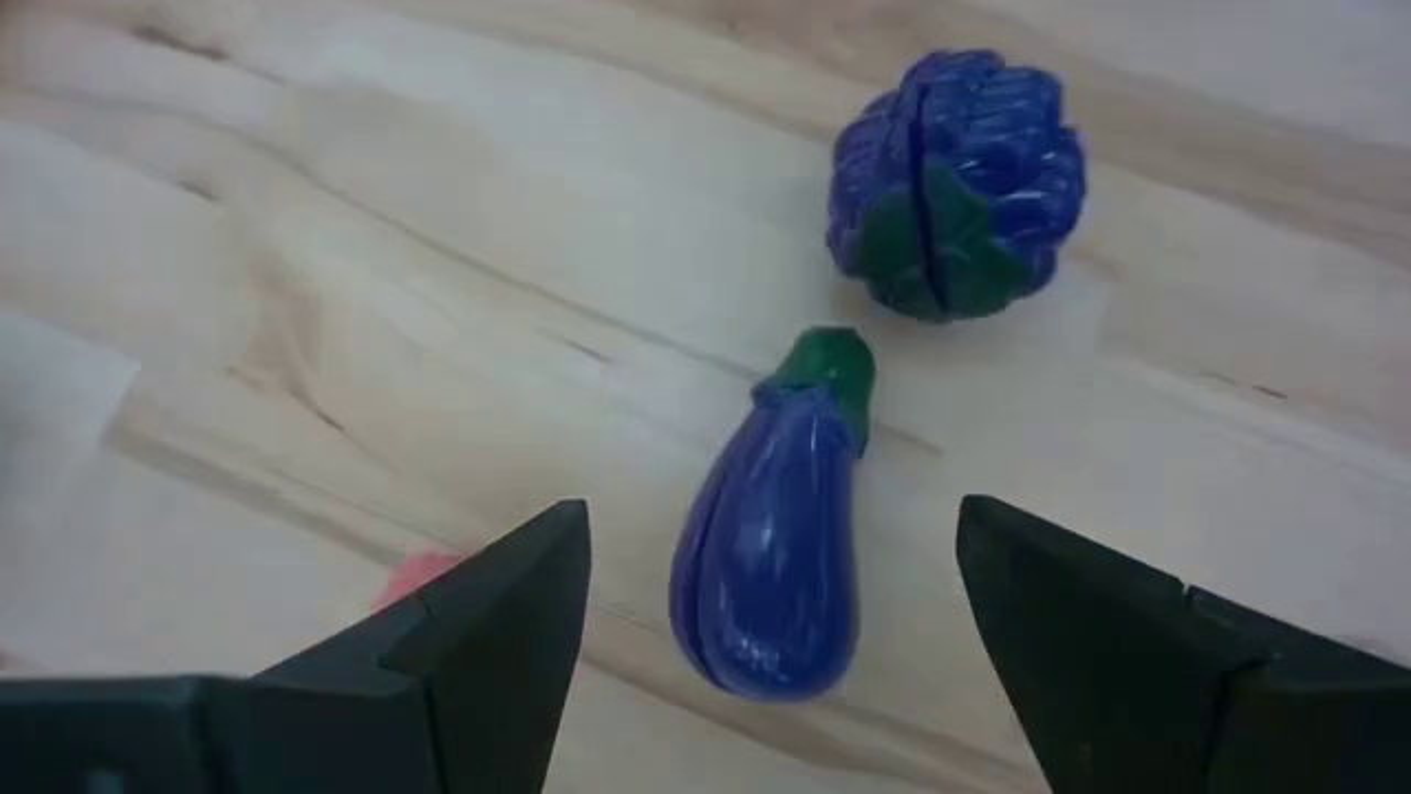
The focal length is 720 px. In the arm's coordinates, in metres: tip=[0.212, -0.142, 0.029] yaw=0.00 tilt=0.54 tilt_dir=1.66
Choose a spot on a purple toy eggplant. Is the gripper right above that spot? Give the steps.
Purple toy eggplant: pixel (761, 570)
Spot straight below the gripper: (774, 527)
Error right in the image: about -0.002 m
Error up in the image: about -0.008 m
Image right, in the arm's axes = (cos(yaw), sin(yaw)) = (cos(0.00), sin(0.00)) = (1.000, 0.000)
Image up, in the arm's axes = (-sin(yaw), cos(yaw)) = (0.000, 1.000)
Move = error right * image right + error up * image up = -0.002 * (1.000, 0.000) + (-0.008) * (0.000, 1.000) = (-0.002, -0.008) m
Target = tip + move = (0.212, -0.142) + (-0.002, -0.008) = (0.210, -0.150) m
Length of the move = sqrt((-0.002)^2 + (-0.008)^2) = 0.008 m
Lined up (within 0.02 m)? 0.008 < 0.02, so yes
